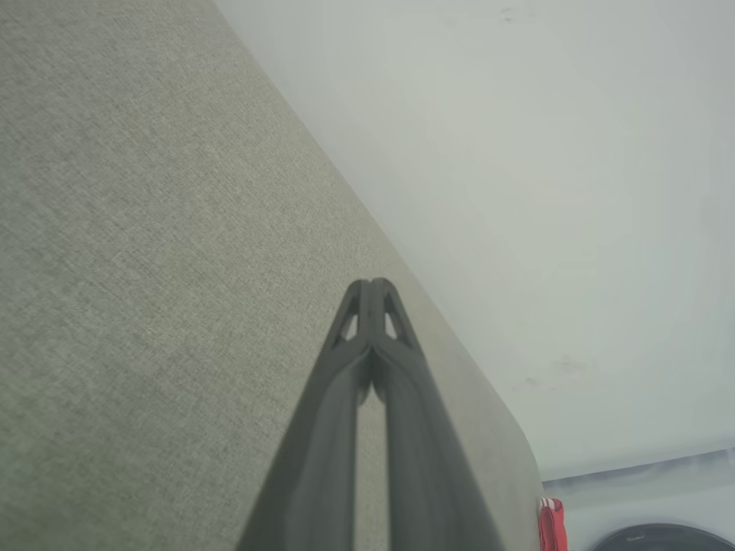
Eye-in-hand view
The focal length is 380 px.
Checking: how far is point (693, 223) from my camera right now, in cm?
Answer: 59.9
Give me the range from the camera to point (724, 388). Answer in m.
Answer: 0.811
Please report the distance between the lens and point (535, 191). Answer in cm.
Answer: 61.9
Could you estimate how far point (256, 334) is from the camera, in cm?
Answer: 21.9
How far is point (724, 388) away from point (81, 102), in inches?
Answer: 47.6
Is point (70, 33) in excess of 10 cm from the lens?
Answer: Yes
